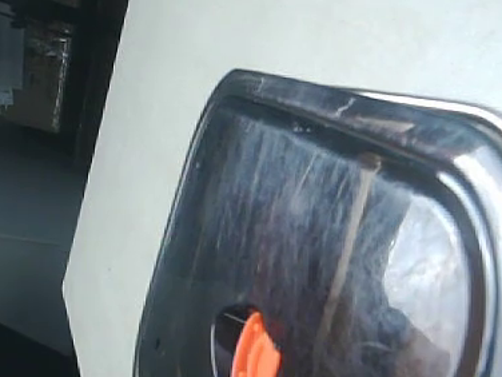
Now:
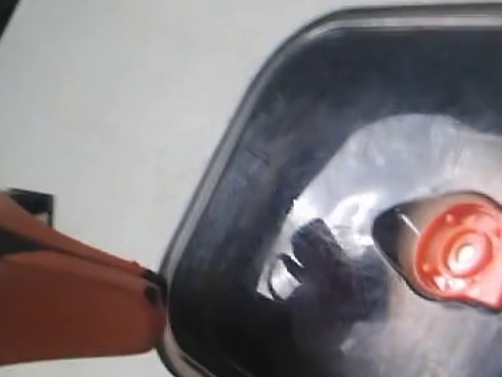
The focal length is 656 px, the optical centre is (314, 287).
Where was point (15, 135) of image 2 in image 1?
[124, 164]
